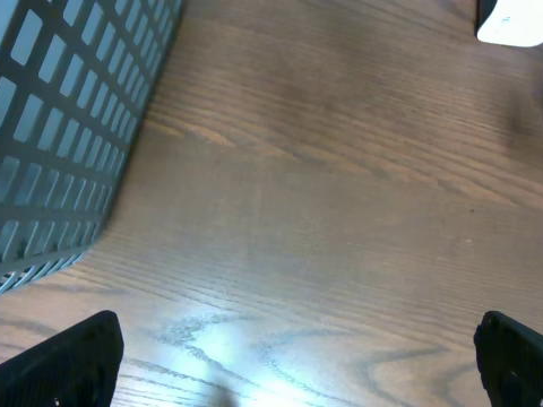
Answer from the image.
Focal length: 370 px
As the crow flies, the basket wall at (33, 147) to pixel (10, 31) is 3 inches.
The distance between the lens and the scanner at (525, 18) is 16 inches.
Ranking the basket wall at (33, 147) and pixel (425, 347) by depth, the farther comes out as pixel (425, 347).
From where the picture was taken, pixel (249, 187) is about 17 inches away.
From the viewpoint of this photo, pixel (410, 109) is 17 inches away.
From the lens, pixel (10, 31) is about 7 inches away.
The straight-line distance between pixel (122, 165) and pixel (507, 42) is 19 inches.
The distance between the lens and pixel (122, 165) is 15 inches.
